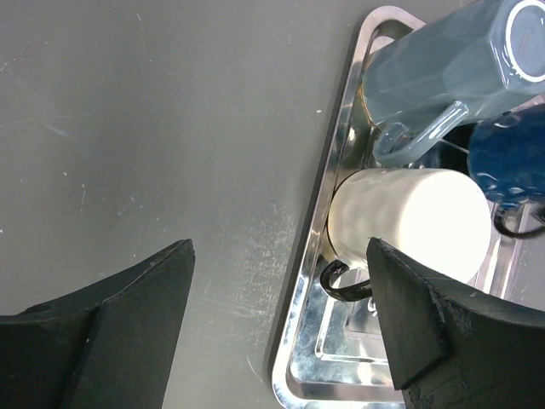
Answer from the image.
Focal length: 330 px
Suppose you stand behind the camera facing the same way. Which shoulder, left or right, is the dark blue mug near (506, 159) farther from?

left

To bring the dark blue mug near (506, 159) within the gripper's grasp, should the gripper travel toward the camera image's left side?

no

